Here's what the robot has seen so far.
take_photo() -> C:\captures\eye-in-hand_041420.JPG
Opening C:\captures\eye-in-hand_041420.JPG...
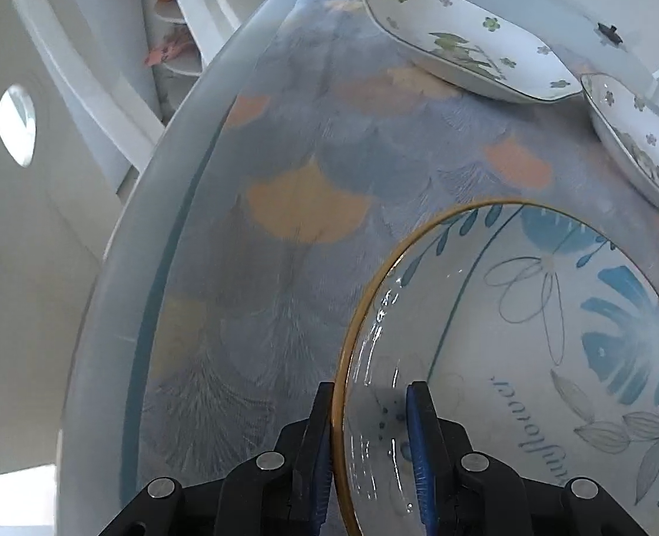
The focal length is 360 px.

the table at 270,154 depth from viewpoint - 7.1 inches.
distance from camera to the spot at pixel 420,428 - 3.4 inches.
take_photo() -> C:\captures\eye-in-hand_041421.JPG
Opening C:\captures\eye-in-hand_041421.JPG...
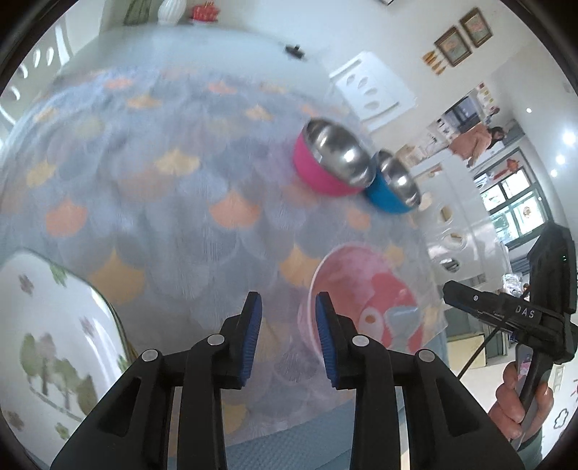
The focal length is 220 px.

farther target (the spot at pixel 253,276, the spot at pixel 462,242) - The spot at pixel 462,242.
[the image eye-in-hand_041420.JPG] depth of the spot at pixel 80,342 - 5.2 inches.
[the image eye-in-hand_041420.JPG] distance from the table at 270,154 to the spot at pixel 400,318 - 4.2 inches.
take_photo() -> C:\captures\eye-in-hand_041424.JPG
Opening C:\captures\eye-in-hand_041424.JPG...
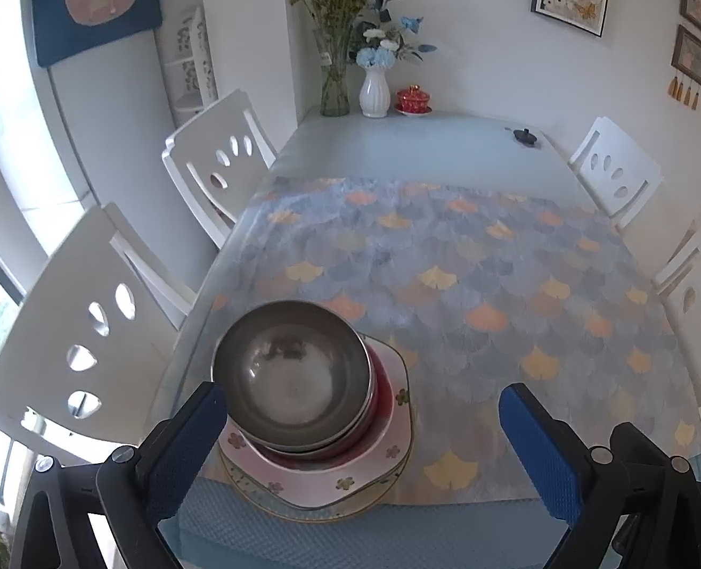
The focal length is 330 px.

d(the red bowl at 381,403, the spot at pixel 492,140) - 33.1 inches.
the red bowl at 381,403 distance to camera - 9.5 inches.
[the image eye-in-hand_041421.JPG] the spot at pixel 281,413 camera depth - 6.7 inches.
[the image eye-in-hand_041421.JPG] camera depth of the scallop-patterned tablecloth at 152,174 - 7.9 inches.
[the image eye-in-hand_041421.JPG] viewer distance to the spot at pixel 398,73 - 27.6 inches.
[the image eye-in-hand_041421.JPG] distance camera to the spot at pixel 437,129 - 120.7 inches.
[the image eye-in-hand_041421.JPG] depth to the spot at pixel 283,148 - 12.4 inches.
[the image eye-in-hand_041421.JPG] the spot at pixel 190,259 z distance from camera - 7.6 inches.
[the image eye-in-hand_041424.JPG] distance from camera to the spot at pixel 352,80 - 34.0 inches.
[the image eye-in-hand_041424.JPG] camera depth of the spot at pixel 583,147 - 30.3 inches.
